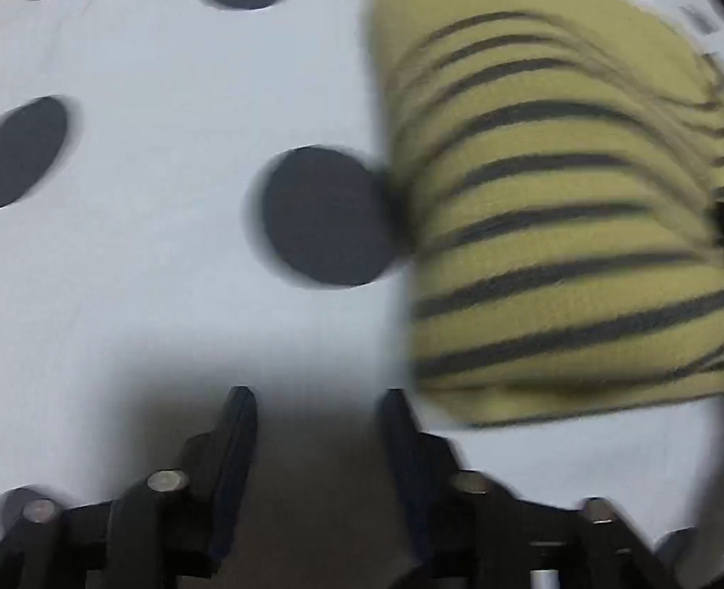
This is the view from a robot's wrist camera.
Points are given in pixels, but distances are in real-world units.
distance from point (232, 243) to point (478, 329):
9.3 cm
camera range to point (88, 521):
5.9 cm
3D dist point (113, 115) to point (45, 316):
9.5 cm
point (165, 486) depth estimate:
6.6 cm
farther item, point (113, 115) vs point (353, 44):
point (353, 44)
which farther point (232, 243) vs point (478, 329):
point (232, 243)
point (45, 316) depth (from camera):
13.0 cm
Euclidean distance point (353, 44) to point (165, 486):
21.8 cm
